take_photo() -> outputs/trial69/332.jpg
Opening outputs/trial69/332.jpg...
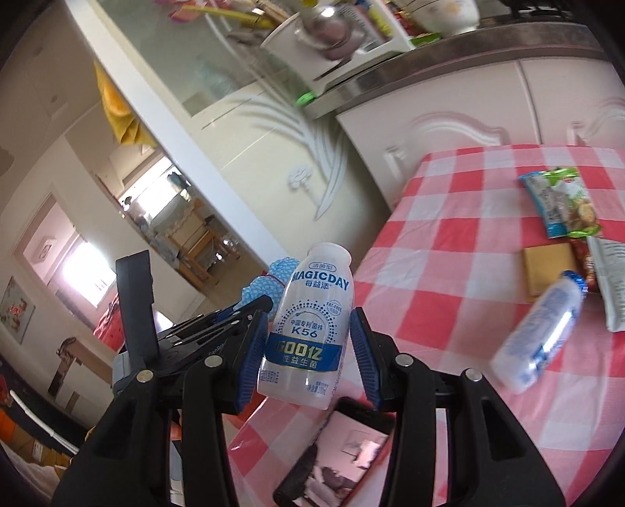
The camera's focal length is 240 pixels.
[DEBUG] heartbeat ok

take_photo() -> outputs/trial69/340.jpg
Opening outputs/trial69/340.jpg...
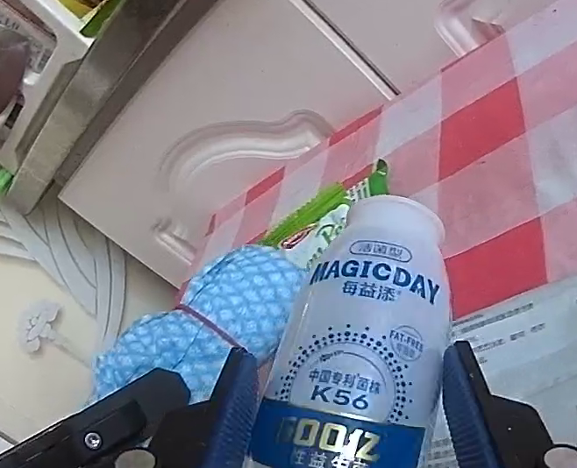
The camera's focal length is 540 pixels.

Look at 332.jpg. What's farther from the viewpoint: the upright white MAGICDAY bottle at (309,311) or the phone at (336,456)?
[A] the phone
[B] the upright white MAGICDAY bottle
[A] the phone
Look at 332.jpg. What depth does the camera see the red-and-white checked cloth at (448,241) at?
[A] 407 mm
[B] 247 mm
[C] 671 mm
[B] 247 mm
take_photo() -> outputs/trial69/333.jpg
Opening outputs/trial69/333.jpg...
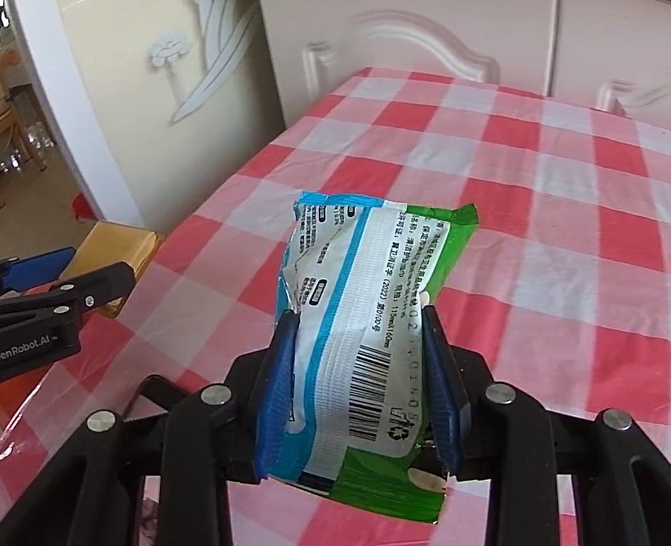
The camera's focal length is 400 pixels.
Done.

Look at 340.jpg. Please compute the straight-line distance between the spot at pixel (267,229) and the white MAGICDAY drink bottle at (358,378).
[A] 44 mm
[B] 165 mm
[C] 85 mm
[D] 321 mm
[D] 321 mm
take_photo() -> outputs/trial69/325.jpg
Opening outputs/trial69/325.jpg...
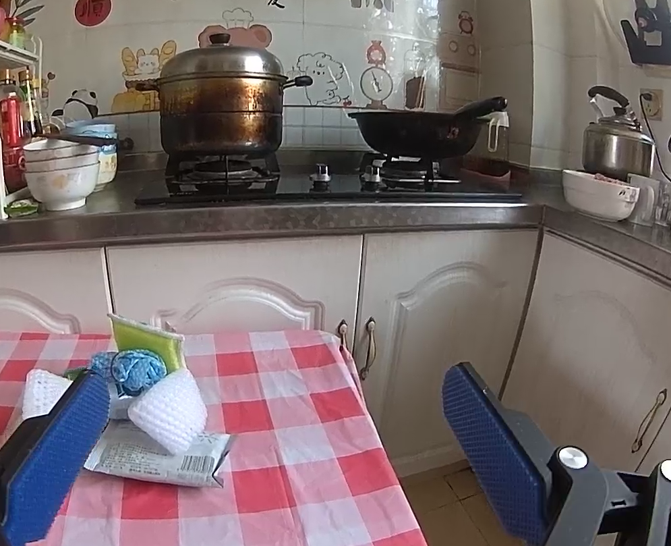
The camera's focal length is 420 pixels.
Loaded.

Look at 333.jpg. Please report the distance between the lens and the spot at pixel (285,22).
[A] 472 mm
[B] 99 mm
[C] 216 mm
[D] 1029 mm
[A] 472 mm
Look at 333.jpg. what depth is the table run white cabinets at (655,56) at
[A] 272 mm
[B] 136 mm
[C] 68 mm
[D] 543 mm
[A] 272 mm
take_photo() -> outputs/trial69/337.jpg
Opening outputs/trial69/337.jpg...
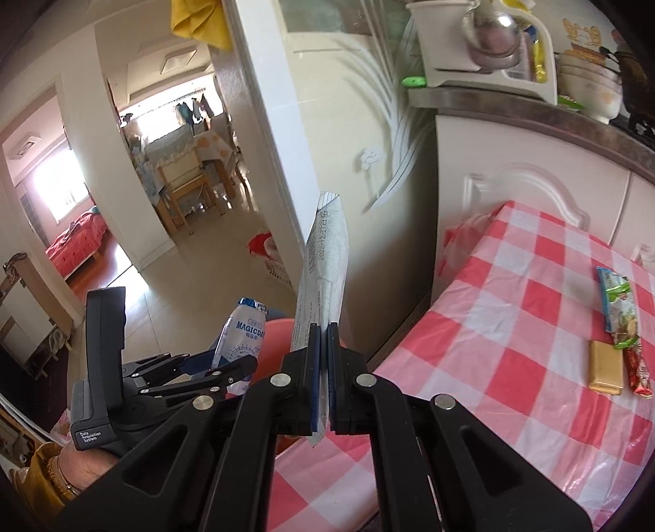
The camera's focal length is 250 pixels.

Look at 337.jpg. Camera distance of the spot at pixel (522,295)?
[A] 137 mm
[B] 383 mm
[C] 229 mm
[C] 229 mm
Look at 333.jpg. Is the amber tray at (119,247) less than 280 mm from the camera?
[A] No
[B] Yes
[B] Yes
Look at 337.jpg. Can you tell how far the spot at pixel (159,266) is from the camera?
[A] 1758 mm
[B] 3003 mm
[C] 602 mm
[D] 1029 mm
[A] 1758 mm
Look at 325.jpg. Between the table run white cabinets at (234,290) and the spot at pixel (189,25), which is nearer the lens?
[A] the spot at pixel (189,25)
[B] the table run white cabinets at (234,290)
[B] the table run white cabinets at (234,290)
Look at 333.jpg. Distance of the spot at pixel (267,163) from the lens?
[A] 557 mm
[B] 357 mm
[B] 357 mm
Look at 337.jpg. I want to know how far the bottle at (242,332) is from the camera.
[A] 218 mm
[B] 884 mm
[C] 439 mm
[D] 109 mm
[A] 218 mm
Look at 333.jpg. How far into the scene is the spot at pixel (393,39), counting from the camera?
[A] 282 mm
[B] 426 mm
[B] 426 mm
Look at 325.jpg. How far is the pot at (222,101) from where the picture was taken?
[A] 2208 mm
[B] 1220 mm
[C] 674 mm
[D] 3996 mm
[C] 674 mm
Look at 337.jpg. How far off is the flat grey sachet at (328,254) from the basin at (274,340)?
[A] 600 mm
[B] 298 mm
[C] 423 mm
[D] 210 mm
[B] 298 mm
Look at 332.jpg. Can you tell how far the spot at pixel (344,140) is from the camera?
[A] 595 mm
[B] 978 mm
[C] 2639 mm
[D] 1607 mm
[A] 595 mm
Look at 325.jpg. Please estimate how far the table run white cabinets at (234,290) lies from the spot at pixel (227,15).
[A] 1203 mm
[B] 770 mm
[B] 770 mm
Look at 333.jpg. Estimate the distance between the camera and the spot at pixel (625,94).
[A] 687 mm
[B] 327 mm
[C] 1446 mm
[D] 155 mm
[B] 327 mm
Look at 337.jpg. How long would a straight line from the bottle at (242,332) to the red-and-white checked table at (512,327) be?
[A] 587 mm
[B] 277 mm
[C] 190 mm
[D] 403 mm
[B] 277 mm
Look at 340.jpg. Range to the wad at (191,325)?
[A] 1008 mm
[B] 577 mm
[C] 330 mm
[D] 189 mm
[D] 189 mm
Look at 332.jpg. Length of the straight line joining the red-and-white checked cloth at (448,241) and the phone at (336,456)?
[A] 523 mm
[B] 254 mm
[B] 254 mm
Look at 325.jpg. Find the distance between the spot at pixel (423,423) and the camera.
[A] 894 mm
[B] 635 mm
[A] 894 mm
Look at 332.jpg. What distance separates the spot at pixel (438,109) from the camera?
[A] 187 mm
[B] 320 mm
[B] 320 mm
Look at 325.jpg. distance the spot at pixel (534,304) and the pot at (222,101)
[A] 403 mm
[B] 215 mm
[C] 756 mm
[C] 756 mm
